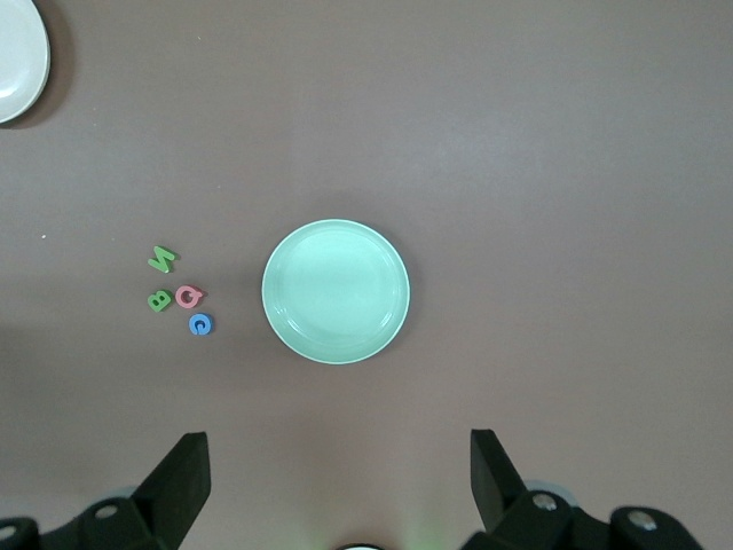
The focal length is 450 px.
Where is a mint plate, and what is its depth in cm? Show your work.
Pixel: (335, 291)
Edges: (283, 239), (388, 344)
Size in pixels = √((388 − 283)² + (344 − 239)²) = 148 px
Actual size ≈ 19.9 cm
Distance = focal length × actual size / size in pixels = 450 × 19.9 / 148 = 60.5 cm
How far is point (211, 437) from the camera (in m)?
0.667
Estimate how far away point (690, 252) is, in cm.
59.3
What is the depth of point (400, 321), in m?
0.598
